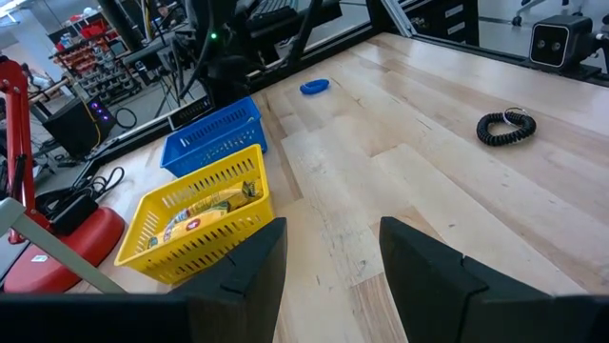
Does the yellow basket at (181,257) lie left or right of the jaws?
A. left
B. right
A
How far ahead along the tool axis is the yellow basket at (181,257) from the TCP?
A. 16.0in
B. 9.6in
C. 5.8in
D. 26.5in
C
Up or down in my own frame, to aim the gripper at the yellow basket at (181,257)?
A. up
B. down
B
